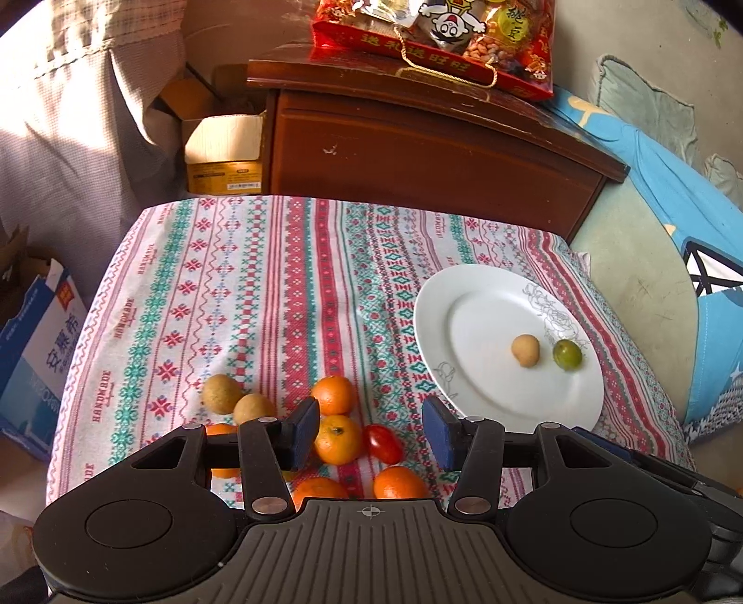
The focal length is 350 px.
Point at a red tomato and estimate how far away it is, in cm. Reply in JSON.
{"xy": [382, 443], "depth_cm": 20.7}
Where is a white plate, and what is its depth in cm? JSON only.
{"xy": [469, 325], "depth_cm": 30.6}
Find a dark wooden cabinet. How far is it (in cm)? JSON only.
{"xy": [431, 154], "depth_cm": 35.5}
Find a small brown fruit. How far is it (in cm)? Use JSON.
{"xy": [524, 350], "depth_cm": 28.4}
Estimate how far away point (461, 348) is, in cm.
28.6
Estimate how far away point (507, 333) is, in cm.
31.2
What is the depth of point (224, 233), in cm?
32.1
